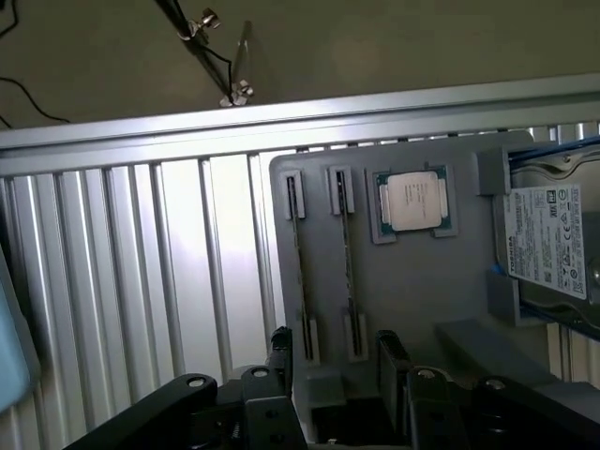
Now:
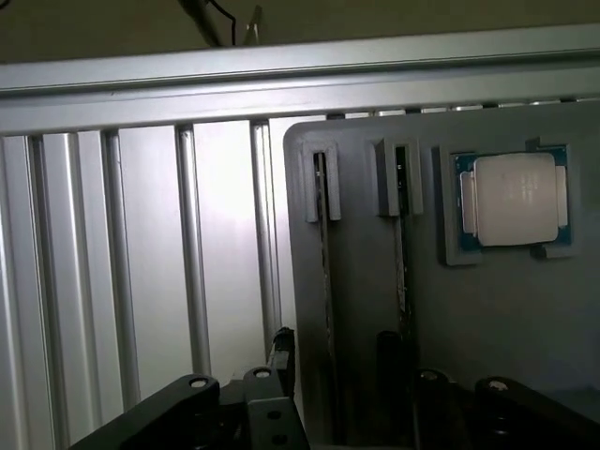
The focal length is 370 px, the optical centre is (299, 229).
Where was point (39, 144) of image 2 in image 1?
[109, 174]
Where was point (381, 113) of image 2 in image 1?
[331, 147]
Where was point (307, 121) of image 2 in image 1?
[284, 154]
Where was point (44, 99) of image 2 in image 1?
[110, 144]
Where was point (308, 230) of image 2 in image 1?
[286, 224]
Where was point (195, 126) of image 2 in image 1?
[211, 158]
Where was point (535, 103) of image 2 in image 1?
[431, 137]
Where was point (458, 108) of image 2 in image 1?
[382, 142]
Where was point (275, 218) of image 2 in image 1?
[265, 219]
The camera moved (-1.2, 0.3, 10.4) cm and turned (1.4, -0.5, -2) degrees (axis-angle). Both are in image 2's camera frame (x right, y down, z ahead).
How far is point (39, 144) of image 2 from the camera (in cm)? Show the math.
Same point in image 1: (109, 174)
Lens distortion: small
Without the rotation = (109, 174) rotated by (-1.4, 0.5, 2) degrees = (116, 177)
Shift in x = 116 - 39 = 77 px
Pixels from centre = 116 - 299 = -183 px
Depth = (focal length * move right - pixels from centre * move ahead) / shift = (370 * (-1.2) - (-183) * 10.4) / 77 = (-444 - (-1903.2)) / 77 = 1459.2 / 77 = 19.0 cm
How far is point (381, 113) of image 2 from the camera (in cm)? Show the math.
Same point in image 1: (331, 147)
Lens distortion: small
Without the rotation = (331, 147) rotated by (-1.4, 0.5, 2) degrees = (337, 158)
Shift in y = 158 - 113 = 45 px
Pixels from centre = 158 - 229 = -71 px
Depth = (focal length * move down - pixels from centre * move ahead) / shift = (370 * 0.3 - (-71) * 10.4) / 45 = (111 - (-738.4)) / 45 = 849.4 / 45 = 18.9 cm
